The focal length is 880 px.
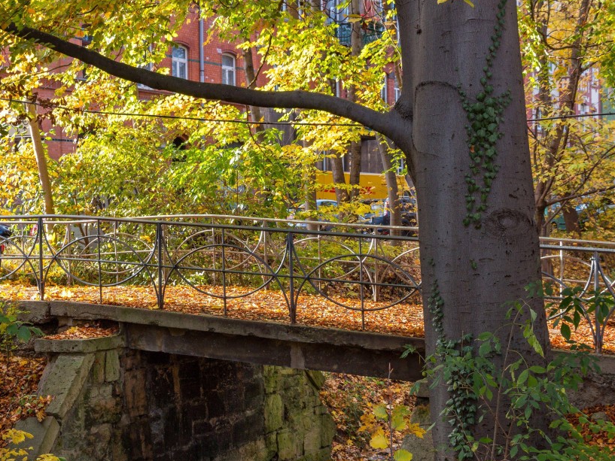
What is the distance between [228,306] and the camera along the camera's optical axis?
10.4 metres

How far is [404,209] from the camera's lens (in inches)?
834

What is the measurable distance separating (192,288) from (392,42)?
17.0 feet

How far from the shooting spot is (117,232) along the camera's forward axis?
12263mm

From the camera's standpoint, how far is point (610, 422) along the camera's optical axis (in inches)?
264

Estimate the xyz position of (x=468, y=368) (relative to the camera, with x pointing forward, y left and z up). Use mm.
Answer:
(6261, -1134, -978)

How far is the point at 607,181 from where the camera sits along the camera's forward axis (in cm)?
1707

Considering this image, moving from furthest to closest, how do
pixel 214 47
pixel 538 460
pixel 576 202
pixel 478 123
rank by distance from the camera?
pixel 214 47 > pixel 576 202 > pixel 478 123 > pixel 538 460

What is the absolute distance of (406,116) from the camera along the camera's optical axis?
22.7 ft

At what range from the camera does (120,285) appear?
12252 mm

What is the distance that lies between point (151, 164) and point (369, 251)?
4.89 metres

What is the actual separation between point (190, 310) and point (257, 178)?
440cm

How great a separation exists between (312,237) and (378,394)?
27.4ft

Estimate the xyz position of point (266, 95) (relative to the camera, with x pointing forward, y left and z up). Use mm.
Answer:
(7096, 334, 1079)

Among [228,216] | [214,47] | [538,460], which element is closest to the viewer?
[538,460]

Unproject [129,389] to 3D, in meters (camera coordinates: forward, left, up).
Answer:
(10.61, 2.17, -1.93)

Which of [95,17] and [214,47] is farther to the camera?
[214,47]

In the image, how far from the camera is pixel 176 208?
1457 centimetres

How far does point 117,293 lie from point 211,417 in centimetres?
224

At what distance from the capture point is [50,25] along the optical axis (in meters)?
8.48

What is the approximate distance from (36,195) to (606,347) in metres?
11.3

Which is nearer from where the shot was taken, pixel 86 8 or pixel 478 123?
pixel 478 123

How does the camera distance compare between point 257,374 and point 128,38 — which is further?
point 257,374
